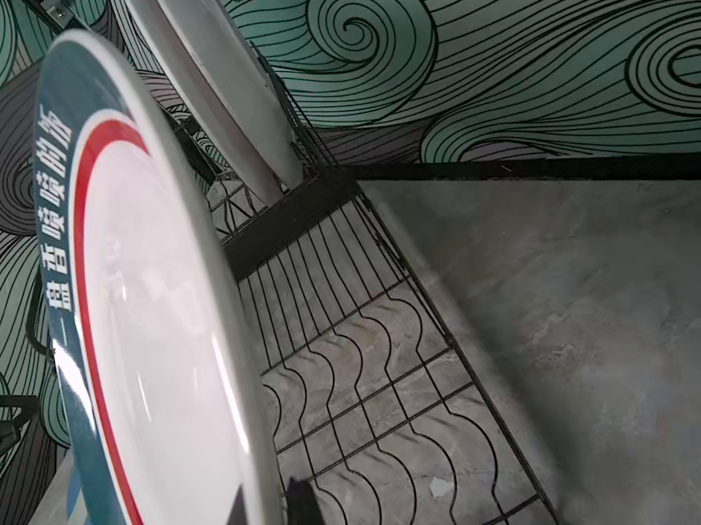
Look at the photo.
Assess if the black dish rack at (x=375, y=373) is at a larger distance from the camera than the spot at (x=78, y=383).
yes

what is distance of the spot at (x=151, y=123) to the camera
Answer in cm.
The spot at (x=151, y=123) sits about 7.5 cm away.

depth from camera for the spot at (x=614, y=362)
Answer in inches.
Roughly 16.3 in from the viewpoint.

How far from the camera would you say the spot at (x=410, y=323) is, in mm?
Around 493 mm.

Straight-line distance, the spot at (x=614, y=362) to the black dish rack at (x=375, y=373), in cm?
Best guess: 19.9 cm.

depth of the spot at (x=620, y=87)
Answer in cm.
The camera is 44.9 cm from the spot at (x=620, y=87).

